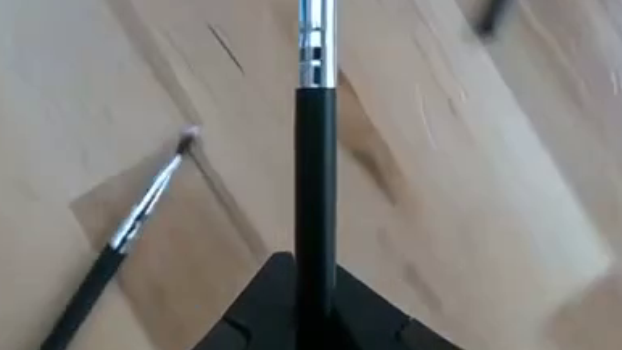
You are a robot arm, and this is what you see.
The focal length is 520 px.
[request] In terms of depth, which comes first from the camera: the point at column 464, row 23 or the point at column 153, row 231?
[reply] The point at column 153, row 231
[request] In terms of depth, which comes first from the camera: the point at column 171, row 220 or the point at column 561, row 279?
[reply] The point at column 171, row 220
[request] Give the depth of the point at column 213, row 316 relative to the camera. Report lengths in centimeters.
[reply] Approx. 14.2 centimeters
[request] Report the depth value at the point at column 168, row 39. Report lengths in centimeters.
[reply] Approx. 14.9 centimeters
